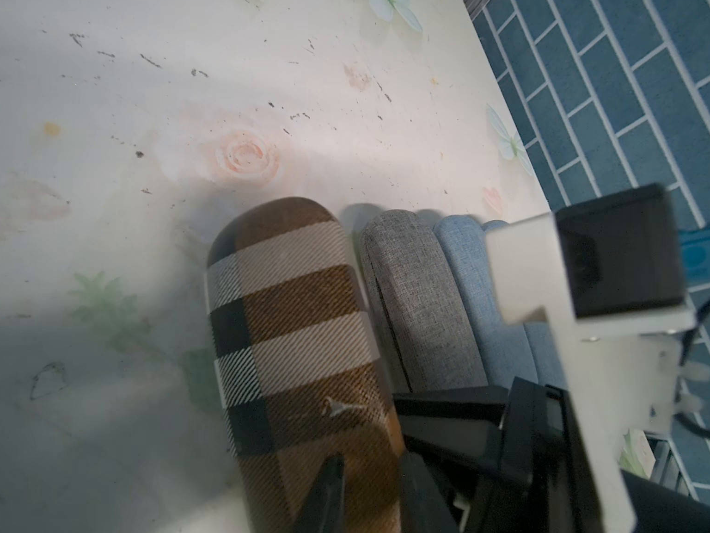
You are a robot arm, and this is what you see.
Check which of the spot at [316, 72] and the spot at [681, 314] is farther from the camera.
The more distant is the spot at [316, 72].

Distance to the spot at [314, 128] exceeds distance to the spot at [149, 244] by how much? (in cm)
Estimated 8.4 centimeters.

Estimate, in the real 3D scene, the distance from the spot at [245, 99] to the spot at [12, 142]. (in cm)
Just about 11.6 centimeters.

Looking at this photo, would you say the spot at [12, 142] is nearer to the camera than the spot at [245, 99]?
yes

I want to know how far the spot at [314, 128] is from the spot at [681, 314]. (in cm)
Best guess: 22.8 centimeters.

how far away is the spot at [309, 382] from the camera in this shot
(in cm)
9.1 centimeters or so.

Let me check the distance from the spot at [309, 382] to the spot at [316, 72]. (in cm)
The distance is about 24.8 centimeters.

